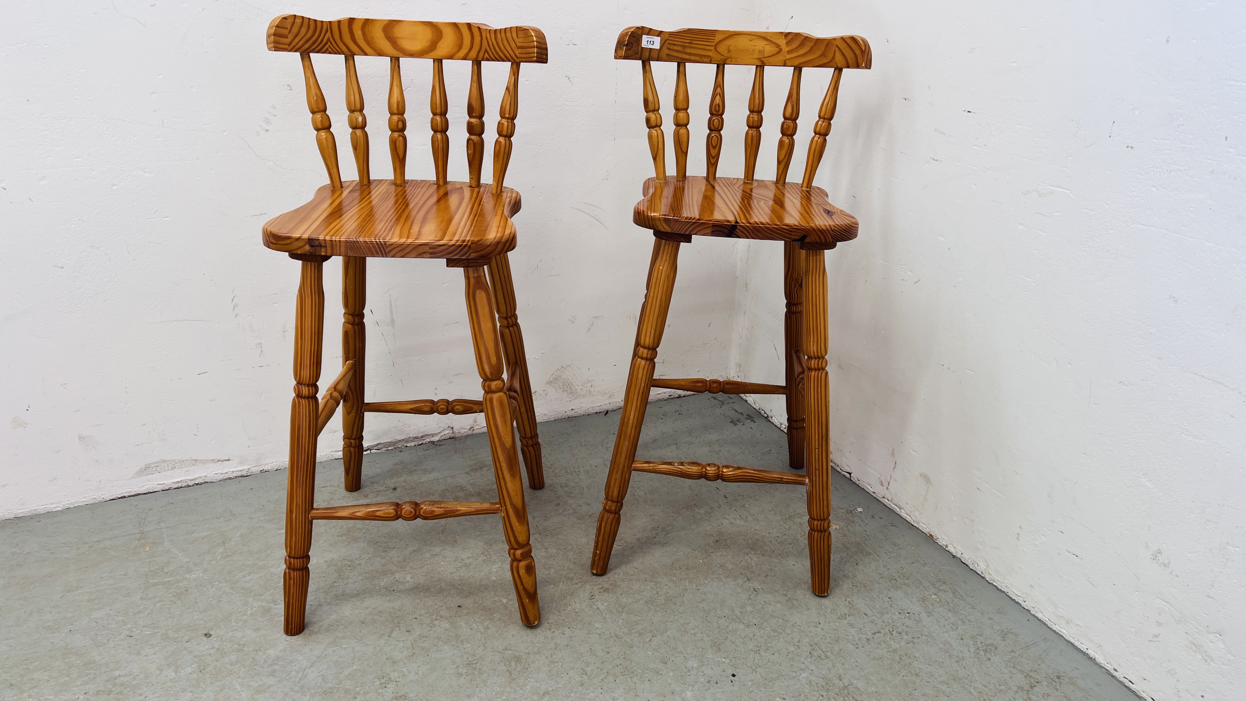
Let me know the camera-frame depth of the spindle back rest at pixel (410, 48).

1.49 m.

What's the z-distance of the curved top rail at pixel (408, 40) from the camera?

Close to 1.49 m.

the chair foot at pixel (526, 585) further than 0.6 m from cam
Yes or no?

Yes

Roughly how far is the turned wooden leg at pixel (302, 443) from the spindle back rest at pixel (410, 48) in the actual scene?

~0.66 m

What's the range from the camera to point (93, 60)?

Depth: 1.55 m.

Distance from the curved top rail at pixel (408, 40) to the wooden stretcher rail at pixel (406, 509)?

Roughly 0.76 m in a straight line.

